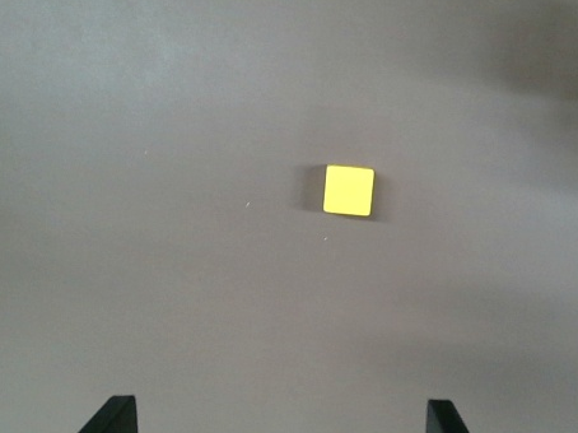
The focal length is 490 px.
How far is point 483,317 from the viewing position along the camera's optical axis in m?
0.576

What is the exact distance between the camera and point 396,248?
0.573 meters

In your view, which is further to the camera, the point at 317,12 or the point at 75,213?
the point at 75,213

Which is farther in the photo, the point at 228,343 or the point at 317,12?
the point at 228,343

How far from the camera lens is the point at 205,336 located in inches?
23.95

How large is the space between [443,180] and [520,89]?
129mm

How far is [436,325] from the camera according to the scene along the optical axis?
58.2cm

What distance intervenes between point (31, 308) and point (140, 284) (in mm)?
144

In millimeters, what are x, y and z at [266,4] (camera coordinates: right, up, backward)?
(-24, 232, -547)

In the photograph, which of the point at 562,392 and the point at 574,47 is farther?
the point at 562,392

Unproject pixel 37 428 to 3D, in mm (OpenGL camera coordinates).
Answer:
(-326, -276, -646)

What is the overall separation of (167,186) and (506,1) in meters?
0.429

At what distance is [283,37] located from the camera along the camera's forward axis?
1.805ft

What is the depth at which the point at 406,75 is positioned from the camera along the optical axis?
54.5 cm

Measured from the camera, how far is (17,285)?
0.619 m

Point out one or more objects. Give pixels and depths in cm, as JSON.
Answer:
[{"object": "block", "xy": [349, 191], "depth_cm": 52.0}]

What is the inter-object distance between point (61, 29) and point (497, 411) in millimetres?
685

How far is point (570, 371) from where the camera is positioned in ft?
1.890
